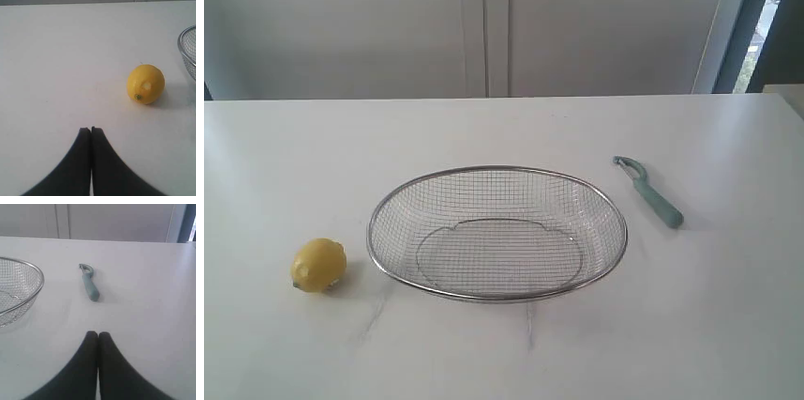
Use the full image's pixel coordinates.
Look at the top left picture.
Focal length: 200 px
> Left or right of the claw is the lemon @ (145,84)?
right
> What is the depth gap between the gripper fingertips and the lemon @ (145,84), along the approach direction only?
around 16.9 centimetres
